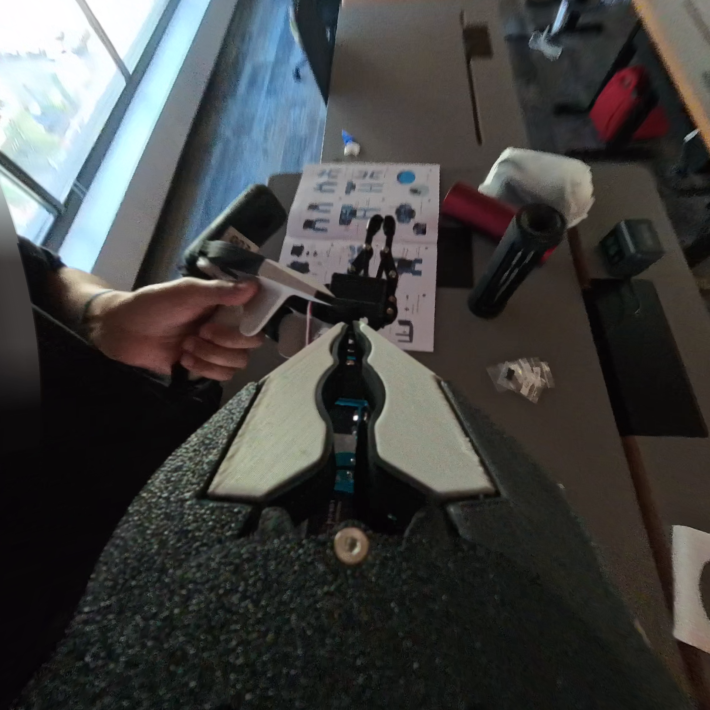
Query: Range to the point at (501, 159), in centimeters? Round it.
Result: approx. 54 centimeters
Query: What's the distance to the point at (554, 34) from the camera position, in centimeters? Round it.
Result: approx. 250 centimeters
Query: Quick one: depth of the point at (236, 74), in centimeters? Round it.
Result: approx. 265 centimeters
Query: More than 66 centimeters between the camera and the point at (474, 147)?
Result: yep
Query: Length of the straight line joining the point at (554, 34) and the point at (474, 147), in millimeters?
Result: approx. 2692 millimeters
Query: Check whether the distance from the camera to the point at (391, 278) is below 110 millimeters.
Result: nope
